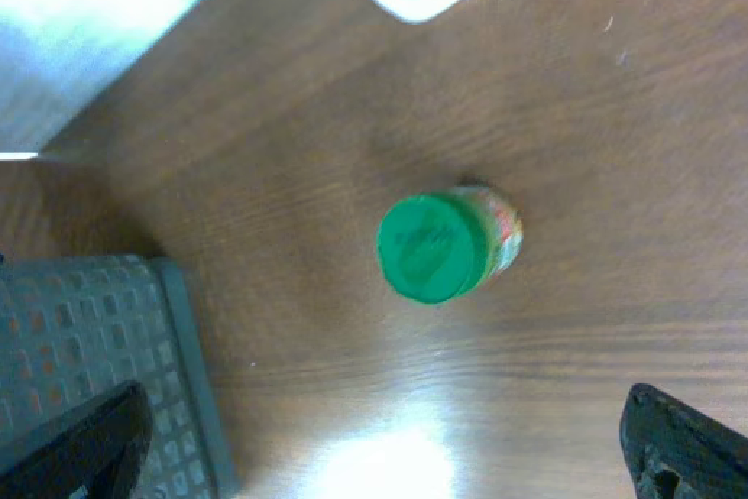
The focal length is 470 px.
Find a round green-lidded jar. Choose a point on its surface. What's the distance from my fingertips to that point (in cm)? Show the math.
Where the fingertips would meet: pixel (379, 410), depth: about 9.5 cm
Round green-lidded jar: pixel (450, 232), depth: about 26.4 cm
Forward = object depth - fingertip depth = 26.4 - 9.5 = 16.9 cm
Right of the fingertips: about 3.9 cm
Down from the fingertips: about -3.8 cm
Distance = sqrt(forward^2 + right^2 + down^2) = sqrt(16.9^2 + 3.9^2 + (-3.8)^2) = 17.8 cm
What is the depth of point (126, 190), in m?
0.64
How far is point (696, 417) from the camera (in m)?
0.08
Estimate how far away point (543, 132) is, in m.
0.31
